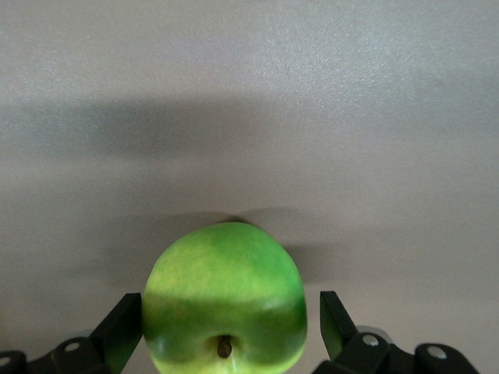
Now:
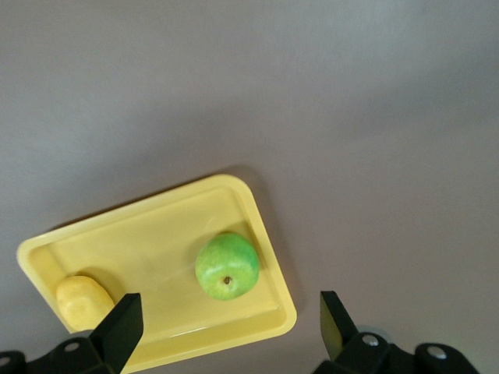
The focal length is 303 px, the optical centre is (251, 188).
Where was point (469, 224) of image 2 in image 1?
out of view
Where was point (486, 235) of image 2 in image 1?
out of view
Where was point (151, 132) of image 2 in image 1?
out of view
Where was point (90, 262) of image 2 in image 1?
out of view
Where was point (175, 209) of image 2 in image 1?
out of view
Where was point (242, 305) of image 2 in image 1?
out of view
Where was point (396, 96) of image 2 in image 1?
[186, 154]
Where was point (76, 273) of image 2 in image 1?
out of view
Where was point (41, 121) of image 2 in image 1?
out of view
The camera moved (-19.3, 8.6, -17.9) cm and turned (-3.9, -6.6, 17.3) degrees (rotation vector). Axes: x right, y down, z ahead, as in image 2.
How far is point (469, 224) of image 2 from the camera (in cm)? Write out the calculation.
Match in image 1: out of view, so can't triangulate
Estimated depth ≈ 40.9 cm
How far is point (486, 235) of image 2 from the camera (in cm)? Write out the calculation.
Match in image 1: out of view, so can't triangulate
Estimated depth ≈ 41.5 cm
